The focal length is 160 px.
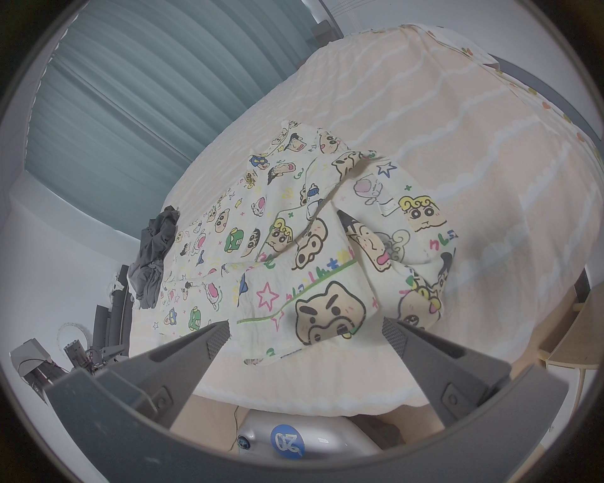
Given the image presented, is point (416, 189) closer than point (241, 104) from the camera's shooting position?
Yes

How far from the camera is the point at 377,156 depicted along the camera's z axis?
0.182 m

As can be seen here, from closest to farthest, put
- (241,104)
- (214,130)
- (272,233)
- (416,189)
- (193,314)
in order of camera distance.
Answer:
(416,189) < (272,233) < (193,314) < (241,104) < (214,130)

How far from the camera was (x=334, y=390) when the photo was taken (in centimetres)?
11.8

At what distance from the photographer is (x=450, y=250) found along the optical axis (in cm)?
10.1

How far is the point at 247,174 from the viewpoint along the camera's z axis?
31.9cm

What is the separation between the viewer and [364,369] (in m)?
0.114

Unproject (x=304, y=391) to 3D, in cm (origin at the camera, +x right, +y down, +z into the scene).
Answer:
(0.3, 15.3, 13.0)

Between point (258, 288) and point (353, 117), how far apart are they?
1.051 feet

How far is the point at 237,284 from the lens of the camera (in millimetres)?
209

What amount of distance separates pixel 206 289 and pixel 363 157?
0.314 m

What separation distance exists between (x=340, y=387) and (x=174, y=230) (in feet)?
2.443

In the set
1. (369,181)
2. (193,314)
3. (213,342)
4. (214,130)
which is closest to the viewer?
(213,342)

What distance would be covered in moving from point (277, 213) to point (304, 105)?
0.371 m

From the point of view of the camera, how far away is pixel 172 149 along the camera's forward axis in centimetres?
119.4

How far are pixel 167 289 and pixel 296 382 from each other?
40.9cm

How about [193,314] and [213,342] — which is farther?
[193,314]

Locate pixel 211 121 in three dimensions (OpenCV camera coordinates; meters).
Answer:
(-0.819, -1.092, 1.156)

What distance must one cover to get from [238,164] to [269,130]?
0.145 metres

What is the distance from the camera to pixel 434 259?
0.337ft

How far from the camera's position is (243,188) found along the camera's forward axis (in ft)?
1.103

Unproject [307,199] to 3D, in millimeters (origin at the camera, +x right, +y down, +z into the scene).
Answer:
(8, -57, 217)

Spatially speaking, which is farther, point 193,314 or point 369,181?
point 193,314
